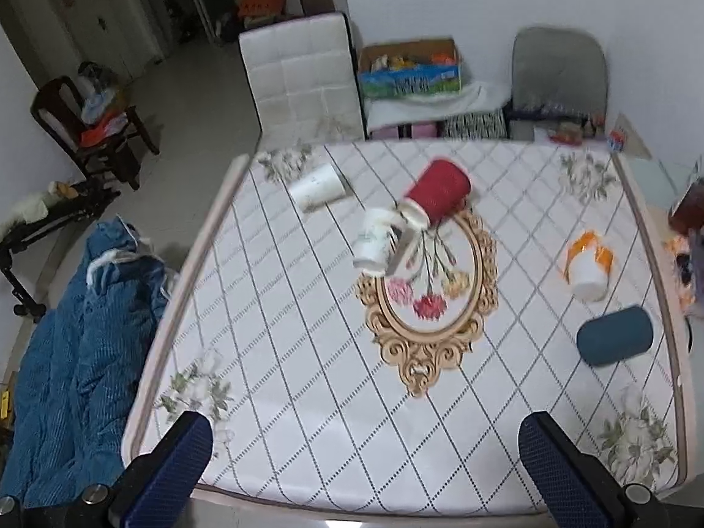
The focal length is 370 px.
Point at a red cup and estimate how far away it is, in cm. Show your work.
Position in the image: (436, 191)
Edges: (416, 181), (453, 210)
Span in pixels = √((453 − 416)² + (210 − 181)²) = 47 px
Real span ≈ 8.2 cm
Distance = focal length × real span / span in pixels = 370 × 8.2 / 47 = 64.6 cm
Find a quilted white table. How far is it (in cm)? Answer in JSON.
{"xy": [299, 378], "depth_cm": 55.8}
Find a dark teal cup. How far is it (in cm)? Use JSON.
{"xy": [616, 334], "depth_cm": 45.6}
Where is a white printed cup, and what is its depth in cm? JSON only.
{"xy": [376, 242], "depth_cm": 59.3}
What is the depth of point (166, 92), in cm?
287.5
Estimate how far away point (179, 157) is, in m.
2.177
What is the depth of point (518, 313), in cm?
56.4
